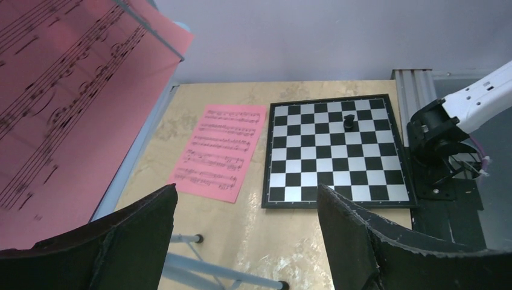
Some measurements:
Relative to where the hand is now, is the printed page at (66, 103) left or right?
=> left
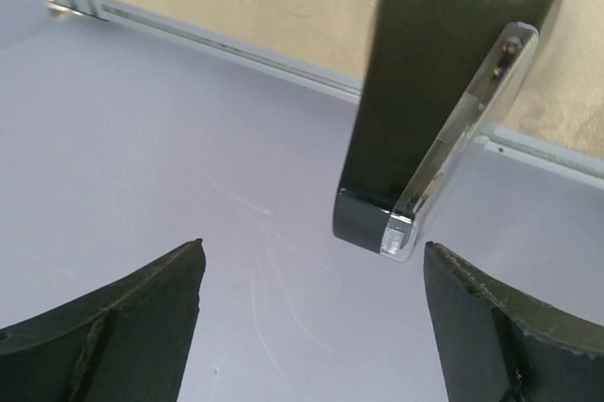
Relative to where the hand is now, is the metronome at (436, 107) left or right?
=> right
